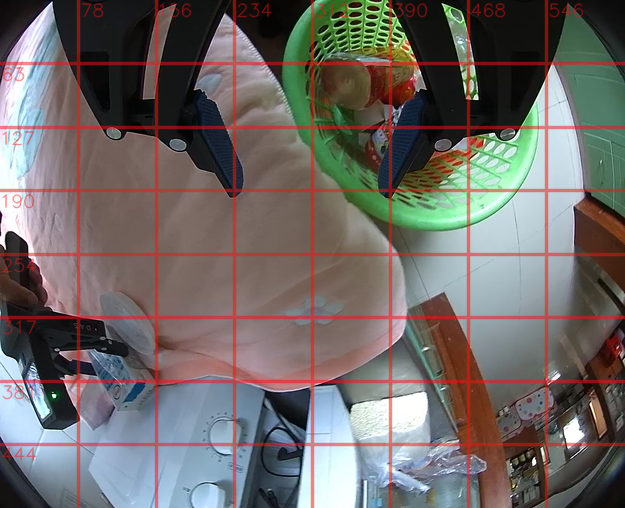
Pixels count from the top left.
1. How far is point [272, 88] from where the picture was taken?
124 millimetres.
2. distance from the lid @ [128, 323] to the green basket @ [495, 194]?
400 millimetres.
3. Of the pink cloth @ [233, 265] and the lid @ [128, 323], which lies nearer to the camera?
The pink cloth.
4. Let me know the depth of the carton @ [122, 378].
174 millimetres.
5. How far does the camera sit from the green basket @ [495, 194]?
175 millimetres.
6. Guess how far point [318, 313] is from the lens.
176 millimetres.
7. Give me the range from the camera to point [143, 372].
198 millimetres.
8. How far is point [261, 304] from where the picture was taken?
175 millimetres.
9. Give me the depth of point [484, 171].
196 millimetres.
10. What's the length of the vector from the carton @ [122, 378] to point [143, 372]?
29 millimetres.
